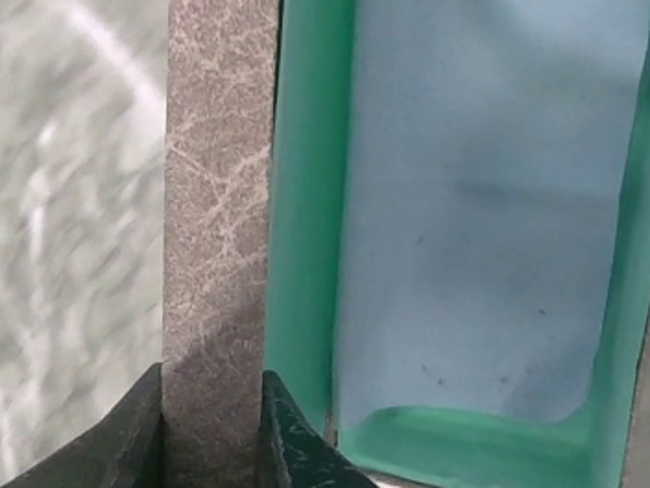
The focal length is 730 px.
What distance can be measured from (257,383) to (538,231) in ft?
0.278

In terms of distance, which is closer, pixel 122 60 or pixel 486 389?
pixel 486 389

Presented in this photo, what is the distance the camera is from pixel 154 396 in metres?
0.114

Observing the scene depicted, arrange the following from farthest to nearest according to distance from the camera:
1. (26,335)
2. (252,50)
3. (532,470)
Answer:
(26,335) > (532,470) > (252,50)

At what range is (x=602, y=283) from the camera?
0.163 metres

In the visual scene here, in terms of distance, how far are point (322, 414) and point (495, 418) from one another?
0.041 metres

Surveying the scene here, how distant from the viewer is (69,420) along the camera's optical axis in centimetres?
22.4

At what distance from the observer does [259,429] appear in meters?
0.106

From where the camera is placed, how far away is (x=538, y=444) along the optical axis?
0.555 feet

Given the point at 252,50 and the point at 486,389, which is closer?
the point at 252,50

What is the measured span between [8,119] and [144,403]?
0.132 meters

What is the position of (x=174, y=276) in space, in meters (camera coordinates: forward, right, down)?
(0.105, -0.022, 0.005)

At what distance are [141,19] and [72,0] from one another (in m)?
0.021

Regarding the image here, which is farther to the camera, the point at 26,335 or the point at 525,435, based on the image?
the point at 26,335

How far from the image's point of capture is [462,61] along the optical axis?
0.540 feet

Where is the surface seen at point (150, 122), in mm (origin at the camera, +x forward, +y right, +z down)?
(197, -48, -33)

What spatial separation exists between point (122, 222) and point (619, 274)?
0.425 feet

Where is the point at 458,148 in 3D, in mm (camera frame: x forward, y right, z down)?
(168, 29, -21)

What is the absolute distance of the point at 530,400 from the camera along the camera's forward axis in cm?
17.1

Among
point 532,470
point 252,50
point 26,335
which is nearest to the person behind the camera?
point 252,50

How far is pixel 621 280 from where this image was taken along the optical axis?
0.161 m

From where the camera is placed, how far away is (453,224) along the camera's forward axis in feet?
0.559
